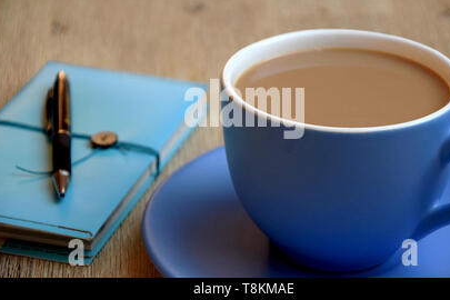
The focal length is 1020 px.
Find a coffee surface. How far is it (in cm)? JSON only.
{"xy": [352, 86], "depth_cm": 43.1}
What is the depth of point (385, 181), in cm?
39.4
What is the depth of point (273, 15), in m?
0.680
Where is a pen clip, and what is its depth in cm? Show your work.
Location: (49, 111)
Opposite edges: (48, 135), (50, 88)
Span in the image = sqrt((50 - 48)**2 + (135 - 88)**2) = 47 px
Actual span ~ 2.4 cm
Depth = focal length * actual span / span in the image = 1020 * 2.4 / 47 = 52.1 cm
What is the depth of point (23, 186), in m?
0.471
